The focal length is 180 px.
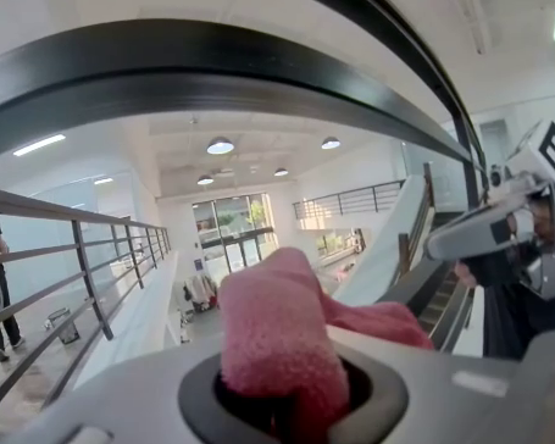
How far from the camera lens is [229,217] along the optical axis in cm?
748.5

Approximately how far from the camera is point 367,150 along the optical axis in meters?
5.227

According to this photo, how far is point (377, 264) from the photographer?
102.09 inches

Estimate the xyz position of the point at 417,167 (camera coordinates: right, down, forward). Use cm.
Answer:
(384.4, -155.3, 424.6)

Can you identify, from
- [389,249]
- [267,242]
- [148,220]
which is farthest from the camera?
[267,242]

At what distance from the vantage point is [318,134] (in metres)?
5.711

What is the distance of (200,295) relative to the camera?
248.84 inches

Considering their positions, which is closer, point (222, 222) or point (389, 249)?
point (389, 249)

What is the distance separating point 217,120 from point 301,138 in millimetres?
3058

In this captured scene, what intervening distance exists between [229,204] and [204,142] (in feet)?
10.199

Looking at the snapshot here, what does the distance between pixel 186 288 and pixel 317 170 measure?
6835 millimetres

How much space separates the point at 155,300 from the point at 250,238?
613.1cm

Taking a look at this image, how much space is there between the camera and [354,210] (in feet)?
18.966

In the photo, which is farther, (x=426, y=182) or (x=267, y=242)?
(x=267, y=242)

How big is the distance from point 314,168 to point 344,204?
2.099 m

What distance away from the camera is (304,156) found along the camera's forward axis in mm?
6898

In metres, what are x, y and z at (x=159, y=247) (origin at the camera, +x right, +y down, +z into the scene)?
(-2.905, 0.583, 4.048)

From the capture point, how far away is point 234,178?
6858 mm

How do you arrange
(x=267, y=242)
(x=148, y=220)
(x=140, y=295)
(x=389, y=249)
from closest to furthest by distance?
(x=140, y=295), (x=389, y=249), (x=148, y=220), (x=267, y=242)

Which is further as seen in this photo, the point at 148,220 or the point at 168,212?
the point at 168,212

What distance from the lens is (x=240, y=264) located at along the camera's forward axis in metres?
7.576

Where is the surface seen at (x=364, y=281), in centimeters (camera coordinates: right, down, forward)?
(127.1, 86.0, 244.9)

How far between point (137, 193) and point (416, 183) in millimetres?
6030
